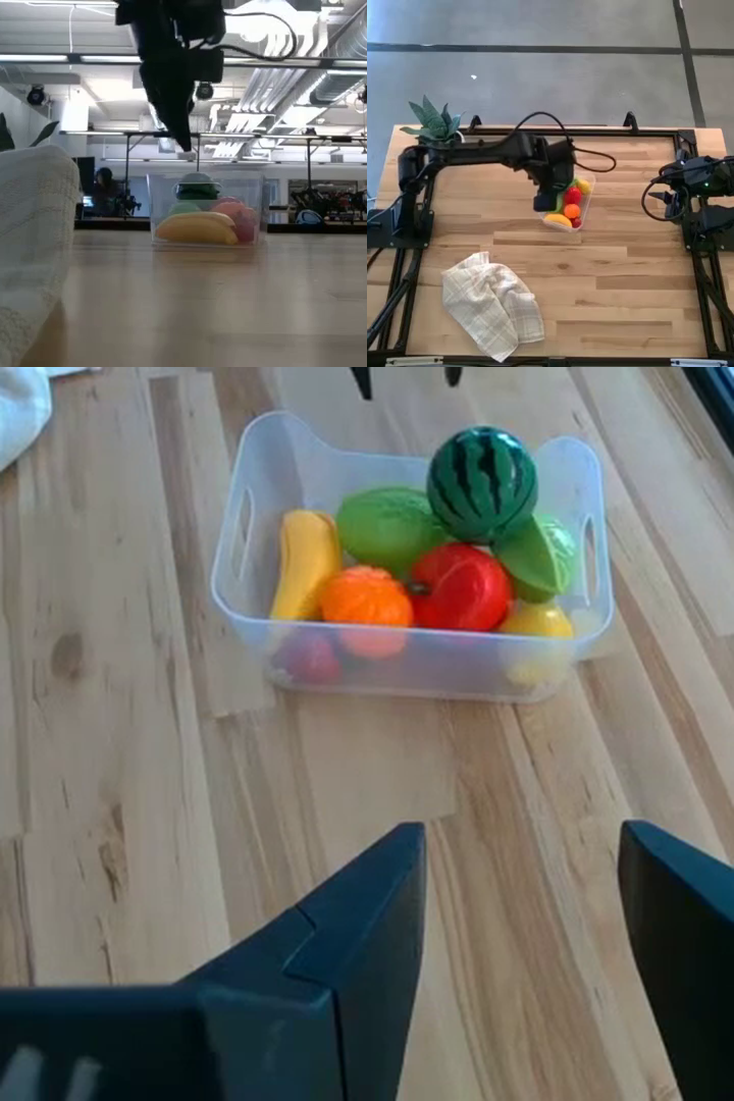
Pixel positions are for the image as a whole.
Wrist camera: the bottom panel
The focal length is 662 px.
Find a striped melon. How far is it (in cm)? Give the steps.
Pixel: (479, 479)
Edge pixels: (481, 426), (481, 543)
Size in the image = 543 - 426 = 117 px
Real size: about 6.1 cm
Distance = focal length * real size / size in the image = 662 * 6.1 / 117 = 34.5 cm
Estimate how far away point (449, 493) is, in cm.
35.7
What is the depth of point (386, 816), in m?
0.358
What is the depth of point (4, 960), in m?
0.308
